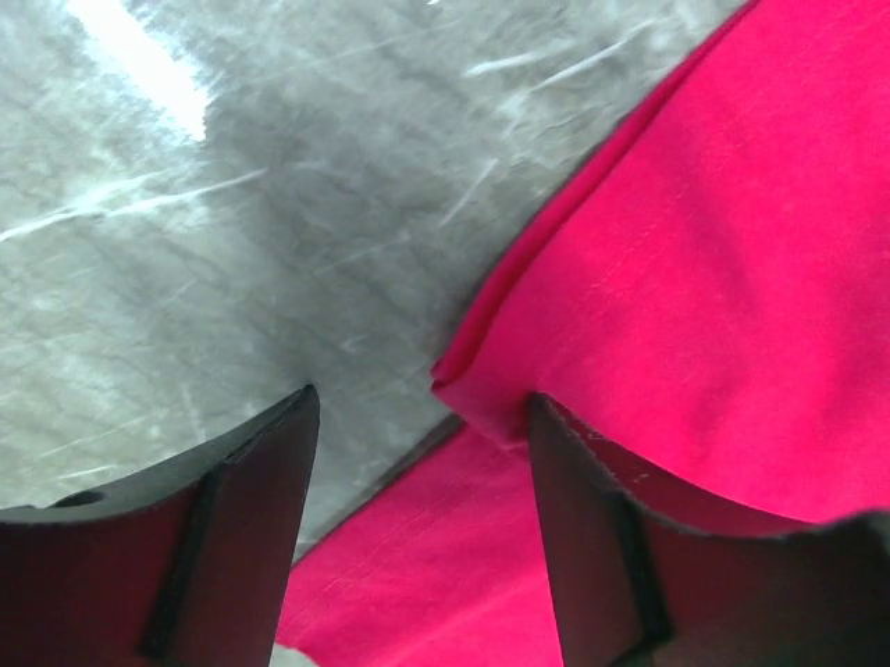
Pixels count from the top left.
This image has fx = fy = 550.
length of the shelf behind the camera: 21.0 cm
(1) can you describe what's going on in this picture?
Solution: a bright pinkish-red piece of fabric is lying partly folded on a scratched grey surface. two dark gripper fingers come in from the bottom, and the right one is over the fabric.
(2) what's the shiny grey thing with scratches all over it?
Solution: a worn work surface, maybe a metal tabletop
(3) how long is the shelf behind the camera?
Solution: the shelf behind the camera is 21.0 cm long.
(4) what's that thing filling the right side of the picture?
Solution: it's a piece of folded pinkish-red cloth.
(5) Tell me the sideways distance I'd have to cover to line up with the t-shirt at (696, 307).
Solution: That's 0.077 meters right.
